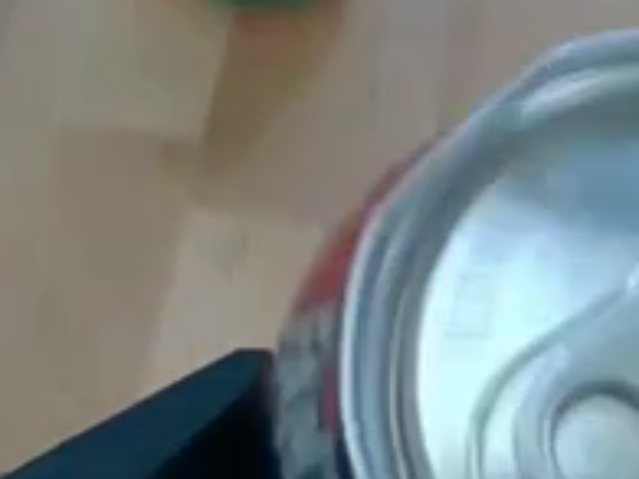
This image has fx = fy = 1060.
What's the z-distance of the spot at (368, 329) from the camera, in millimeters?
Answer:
I'd estimate 77 millimeters.
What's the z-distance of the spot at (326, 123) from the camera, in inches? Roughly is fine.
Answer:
That's 9 inches.
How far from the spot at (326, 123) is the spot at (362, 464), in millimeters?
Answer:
Straight line: 157 millimeters.
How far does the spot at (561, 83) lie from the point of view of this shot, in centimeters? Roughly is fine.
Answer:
Roughly 8 centimeters.
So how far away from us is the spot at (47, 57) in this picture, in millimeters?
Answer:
About 233 millimeters.
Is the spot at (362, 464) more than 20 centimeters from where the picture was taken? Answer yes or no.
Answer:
No
